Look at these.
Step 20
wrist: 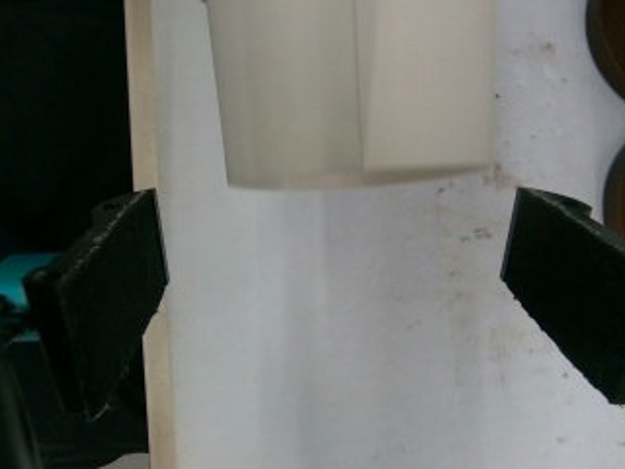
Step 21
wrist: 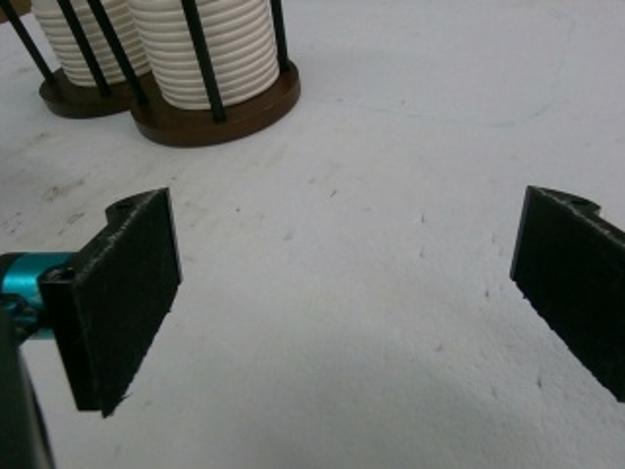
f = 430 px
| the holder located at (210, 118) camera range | 23.7 cm. |
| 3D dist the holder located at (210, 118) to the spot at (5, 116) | 18.1 cm. |
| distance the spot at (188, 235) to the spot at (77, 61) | 18.2 cm. |
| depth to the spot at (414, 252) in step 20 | 21.9 cm. |
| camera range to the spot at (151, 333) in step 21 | 9.0 cm. |
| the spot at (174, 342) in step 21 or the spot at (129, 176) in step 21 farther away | The spot at (129, 176) in step 21. |
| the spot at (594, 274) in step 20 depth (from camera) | 7.7 cm. |
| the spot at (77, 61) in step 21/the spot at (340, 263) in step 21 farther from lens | The spot at (77, 61) in step 21. |
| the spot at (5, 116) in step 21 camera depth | 30.6 cm. |
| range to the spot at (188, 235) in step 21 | 18.7 cm. |
